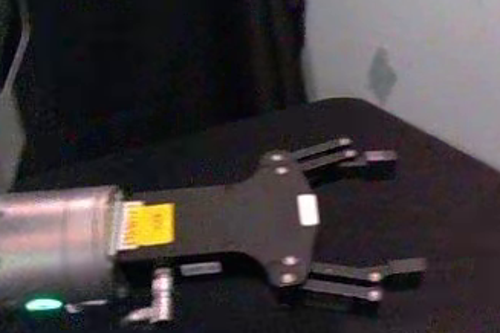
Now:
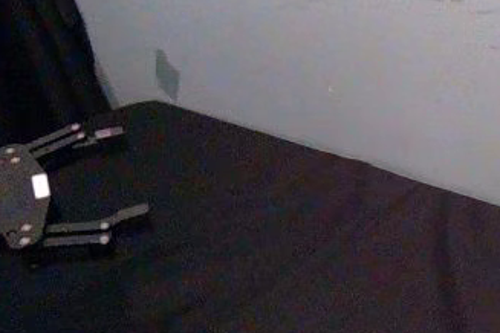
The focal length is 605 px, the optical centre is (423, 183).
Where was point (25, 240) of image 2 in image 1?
[288, 277]
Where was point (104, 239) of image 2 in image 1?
[374, 295]
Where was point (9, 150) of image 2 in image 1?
[275, 157]
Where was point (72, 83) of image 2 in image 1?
[280, 65]
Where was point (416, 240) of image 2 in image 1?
out of view
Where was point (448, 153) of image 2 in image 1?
out of view
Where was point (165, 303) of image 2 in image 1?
out of view
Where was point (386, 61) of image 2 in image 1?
out of view
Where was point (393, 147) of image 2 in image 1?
out of view
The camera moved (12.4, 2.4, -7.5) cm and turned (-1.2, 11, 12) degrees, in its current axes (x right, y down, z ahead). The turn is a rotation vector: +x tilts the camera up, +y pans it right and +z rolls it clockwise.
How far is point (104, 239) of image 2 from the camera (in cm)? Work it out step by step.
In image 1: (374, 295)
Lens distortion: small
Corrected for the turn = (374, 295) rotated by (1.2, -11, -12) degrees = (279, 306)
Parallax in x = 279 - 104 = 175 px
Pixels from centre = 279 - 423 = -144 px
Depth = (focal length * move right - pixels from centre * move ahead) / parallax = (605 * 12.4 - (-144) * (-7.5)) / 175 = (7502 - 1080) / 175 = 6422 / 175 = 36.7 cm
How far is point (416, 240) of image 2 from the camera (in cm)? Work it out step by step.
In image 1: out of view, so can't triangulate
Depth ~ 49.5 cm
